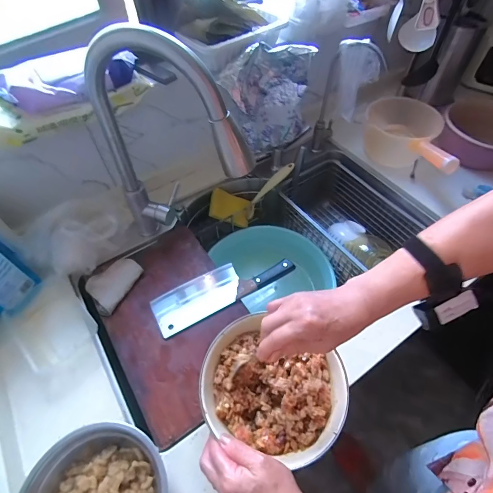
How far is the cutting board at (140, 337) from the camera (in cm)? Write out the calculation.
Edges: (184, 227), (161, 449)
True span ≈ 43.0 cm
Span in the image = √((184 - 161)² + (449 - 227)²) = 223 px
Focal length ≈ 310 px
Depth = focal length · true span / span in the image = 310 · 43.0 / 223 = 59.8 cm
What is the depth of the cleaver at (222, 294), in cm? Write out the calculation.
Edges: (159, 329), (288, 260)
True span ≈ 29.3 cm
Span in the image = √((288 - 159)² + (329 - 260)²) = 146 px
Depth = focal length · true span / span in the image = 310 · 29.3 / 146 = 62.2 cm
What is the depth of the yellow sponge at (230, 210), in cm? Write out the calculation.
Edges: (210, 201), (251, 216)
True span ≈ 11.2 cm
Span in the image = √((251 - 210)² + (216 - 201)²) = 44 px
Depth = focal length · true span / span in the image = 310 · 11.2 / 44 = 78.9 cm
